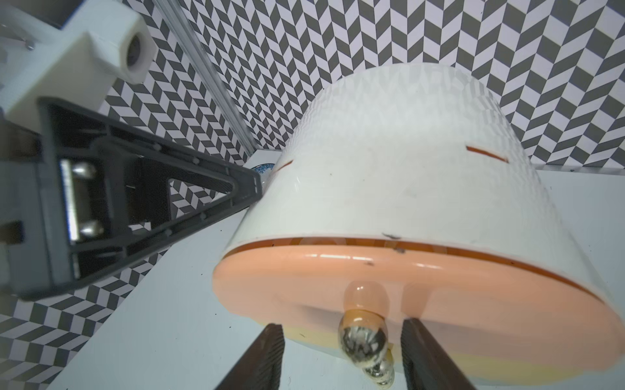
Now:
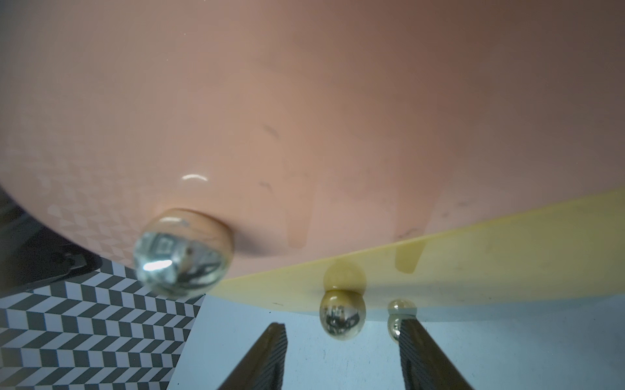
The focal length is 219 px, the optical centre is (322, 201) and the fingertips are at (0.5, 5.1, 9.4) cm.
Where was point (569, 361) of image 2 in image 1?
out of view
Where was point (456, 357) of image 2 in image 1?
out of view
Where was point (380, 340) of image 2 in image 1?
[347, 377]
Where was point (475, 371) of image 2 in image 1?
out of view
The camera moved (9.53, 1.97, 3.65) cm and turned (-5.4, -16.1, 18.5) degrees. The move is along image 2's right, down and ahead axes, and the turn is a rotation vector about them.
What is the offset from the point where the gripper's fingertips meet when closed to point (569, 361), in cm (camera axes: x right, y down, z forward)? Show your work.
Match in image 1: out of view, so can't triangulate
Depth ≈ 13.7 cm
Right of the camera ≈ 15.6 cm
Down from the camera ≈ 9.4 cm
From the fingertips = (right, down, depth) - fingertips = (15.6, 9.4, 13.7) - (0.5, 5.1, 9.4) = (15.1, 4.3, 4.3) cm
Between the fingers? no
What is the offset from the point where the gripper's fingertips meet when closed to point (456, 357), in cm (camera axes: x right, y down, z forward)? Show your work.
Match in image 1: out of view, so can't triangulate
Depth ≈ 17.1 cm
Right of the camera ≈ 10.5 cm
Down from the camera ≈ 11.4 cm
From the fingertips = (right, down, depth) - fingertips = (10.5, 11.4, 17.1) - (0.5, 5.1, 9.4) = (10.0, 6.3, 7.7) cm
Between the fingers? no
